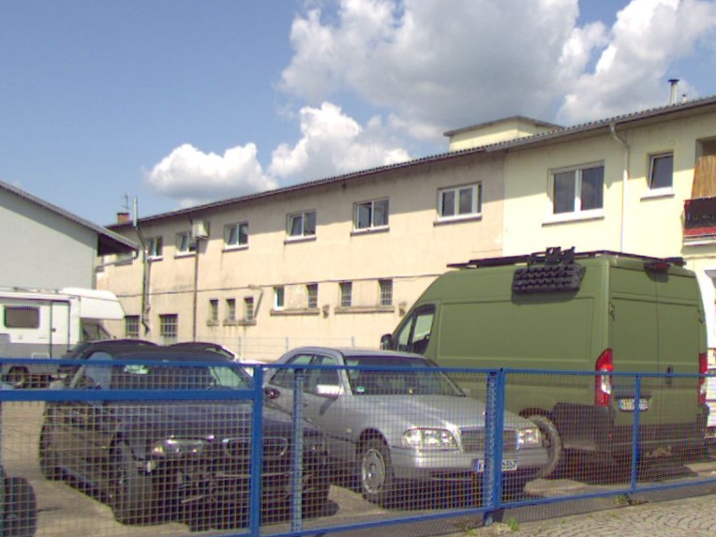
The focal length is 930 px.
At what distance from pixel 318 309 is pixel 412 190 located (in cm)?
603

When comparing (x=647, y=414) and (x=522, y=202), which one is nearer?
(x=647, y=414)

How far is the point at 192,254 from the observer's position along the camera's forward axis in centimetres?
4133

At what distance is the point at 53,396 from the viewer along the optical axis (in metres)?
5.27

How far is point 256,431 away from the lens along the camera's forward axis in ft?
19.7

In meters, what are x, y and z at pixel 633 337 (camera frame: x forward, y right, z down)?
(10.22, 3.07, 0.74)

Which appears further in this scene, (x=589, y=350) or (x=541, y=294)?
(x=541, y=294)

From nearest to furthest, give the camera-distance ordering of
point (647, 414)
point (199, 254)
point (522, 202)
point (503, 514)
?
1. point (503, 514)
2. point (647, 414)
3. point (522, 202)
4. point (199, 254)

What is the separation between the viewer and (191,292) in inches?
1621

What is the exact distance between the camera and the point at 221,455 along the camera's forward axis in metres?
6.91

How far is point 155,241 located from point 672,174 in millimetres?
27882

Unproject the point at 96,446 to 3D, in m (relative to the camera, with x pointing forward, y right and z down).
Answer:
(5.38, -1.51, 0.99)

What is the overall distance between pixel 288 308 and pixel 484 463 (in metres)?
27.4

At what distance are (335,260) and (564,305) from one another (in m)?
22.7

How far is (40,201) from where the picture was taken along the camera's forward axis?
3419cm

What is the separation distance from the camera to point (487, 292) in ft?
38.0

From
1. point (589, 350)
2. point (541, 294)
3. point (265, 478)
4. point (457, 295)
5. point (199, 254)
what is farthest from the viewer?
point (199, 254)

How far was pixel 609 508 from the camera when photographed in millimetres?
8468

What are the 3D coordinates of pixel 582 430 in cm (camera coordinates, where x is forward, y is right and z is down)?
(1002, 247, 171)

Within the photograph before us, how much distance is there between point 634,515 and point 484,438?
1.74 metres

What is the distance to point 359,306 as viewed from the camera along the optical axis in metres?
31.7

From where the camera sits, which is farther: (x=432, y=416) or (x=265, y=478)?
(x=432, y=416)

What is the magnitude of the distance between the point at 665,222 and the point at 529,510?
15792mm
